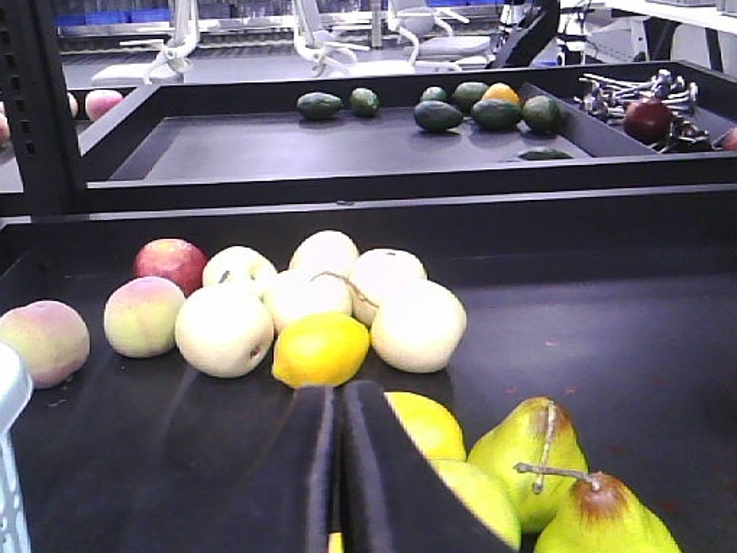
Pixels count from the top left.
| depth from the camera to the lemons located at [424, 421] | 49 cm |
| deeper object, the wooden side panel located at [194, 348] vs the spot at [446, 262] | no wooden side panel visible |
